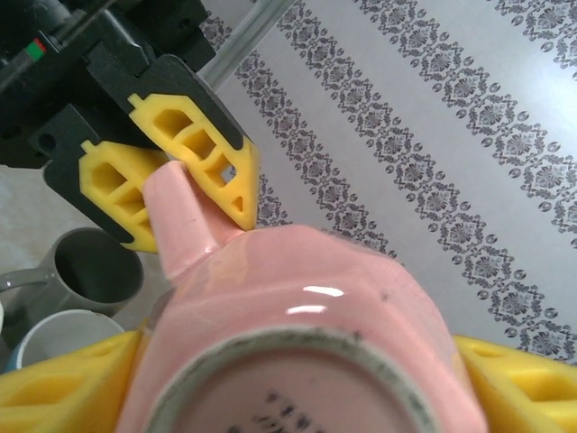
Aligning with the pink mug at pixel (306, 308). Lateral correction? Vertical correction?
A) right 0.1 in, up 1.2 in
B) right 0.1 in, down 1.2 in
A
